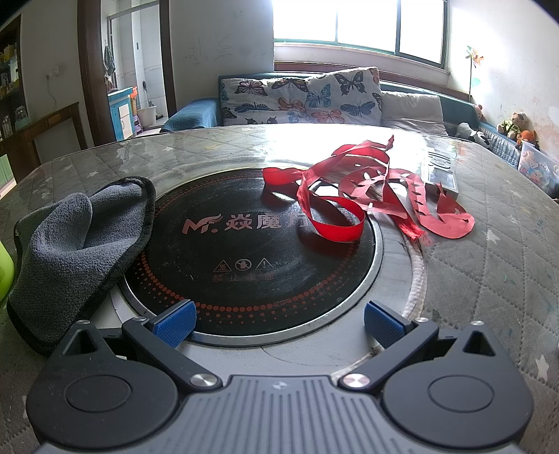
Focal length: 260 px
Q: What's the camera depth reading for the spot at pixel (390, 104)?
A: Approx. 5.4 feet
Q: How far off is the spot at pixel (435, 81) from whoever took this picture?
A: Approx. 7.2 feet
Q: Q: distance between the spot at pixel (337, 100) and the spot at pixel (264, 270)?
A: Approx. 5.9 feet
